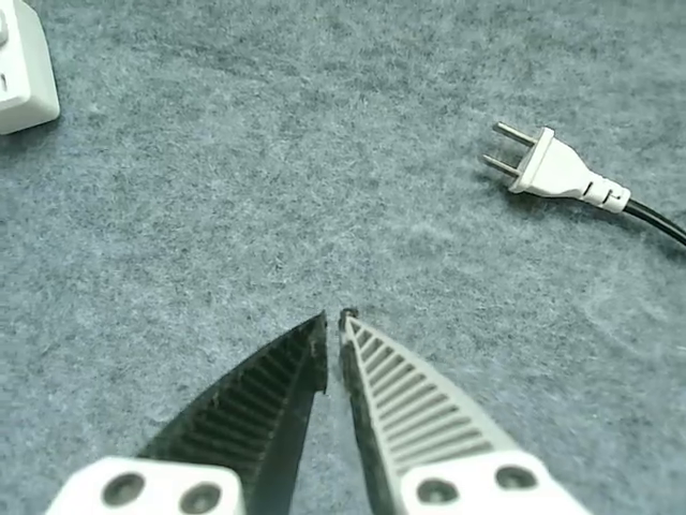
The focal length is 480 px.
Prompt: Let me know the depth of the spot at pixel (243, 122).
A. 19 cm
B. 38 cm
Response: A. 19 cm

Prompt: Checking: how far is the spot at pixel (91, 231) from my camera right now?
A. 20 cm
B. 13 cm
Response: A. 20 cm

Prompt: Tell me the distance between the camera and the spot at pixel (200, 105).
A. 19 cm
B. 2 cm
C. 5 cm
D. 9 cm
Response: A. 19 cm

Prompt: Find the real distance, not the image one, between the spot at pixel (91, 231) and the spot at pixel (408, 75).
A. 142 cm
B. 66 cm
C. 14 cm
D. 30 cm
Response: C. 14 cm

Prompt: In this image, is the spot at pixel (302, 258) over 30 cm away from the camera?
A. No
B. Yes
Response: A. No

